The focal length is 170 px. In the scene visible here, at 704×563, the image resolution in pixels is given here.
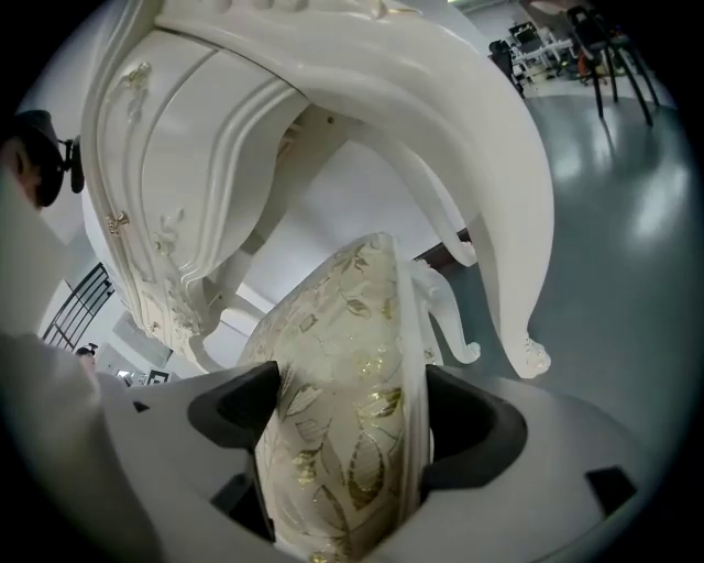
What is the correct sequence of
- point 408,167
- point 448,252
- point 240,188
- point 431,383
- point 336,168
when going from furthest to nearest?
point 448,252 → point 336,168 → point 408,167 → point 240,188 → point 431,383

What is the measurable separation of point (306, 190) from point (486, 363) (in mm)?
678

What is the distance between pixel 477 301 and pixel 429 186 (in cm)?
35.3

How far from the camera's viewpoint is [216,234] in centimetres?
8.8

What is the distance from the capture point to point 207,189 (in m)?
0.071

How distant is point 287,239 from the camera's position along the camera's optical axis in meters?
0.599

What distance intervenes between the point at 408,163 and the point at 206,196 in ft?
1.259

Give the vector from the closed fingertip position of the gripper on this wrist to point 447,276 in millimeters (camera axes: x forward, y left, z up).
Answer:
(447, -365, 83)

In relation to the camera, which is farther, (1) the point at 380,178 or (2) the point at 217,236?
(1) the point at 380,178

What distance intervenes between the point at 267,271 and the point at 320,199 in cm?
44.0

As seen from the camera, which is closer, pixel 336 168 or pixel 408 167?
pixel 408 167

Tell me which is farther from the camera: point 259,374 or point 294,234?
point 294,234

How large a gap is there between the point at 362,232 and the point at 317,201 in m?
0.178

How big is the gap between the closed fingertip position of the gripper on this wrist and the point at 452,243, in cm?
49.5

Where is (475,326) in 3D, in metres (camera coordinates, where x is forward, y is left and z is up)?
(0.391, -0.354, -0.115)

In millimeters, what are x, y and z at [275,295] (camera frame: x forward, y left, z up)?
(868, 399, -58)

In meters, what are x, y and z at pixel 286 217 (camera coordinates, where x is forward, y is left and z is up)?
(0.532, 0.214, 0.233)

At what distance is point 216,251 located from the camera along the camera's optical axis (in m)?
0.096

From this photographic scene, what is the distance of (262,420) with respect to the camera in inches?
2.42

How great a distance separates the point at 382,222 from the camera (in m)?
0.513

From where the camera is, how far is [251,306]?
0.813m

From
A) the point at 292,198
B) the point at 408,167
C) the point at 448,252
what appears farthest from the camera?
the point at 448,252

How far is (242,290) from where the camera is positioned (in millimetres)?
823

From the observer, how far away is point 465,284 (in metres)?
0.482

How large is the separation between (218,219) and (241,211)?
0.021m

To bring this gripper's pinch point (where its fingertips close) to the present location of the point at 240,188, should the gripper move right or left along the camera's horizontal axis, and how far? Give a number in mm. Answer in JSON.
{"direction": "left", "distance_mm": 59}

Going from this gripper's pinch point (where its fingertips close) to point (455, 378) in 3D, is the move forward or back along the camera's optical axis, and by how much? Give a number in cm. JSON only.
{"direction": "back", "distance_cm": 5.1}
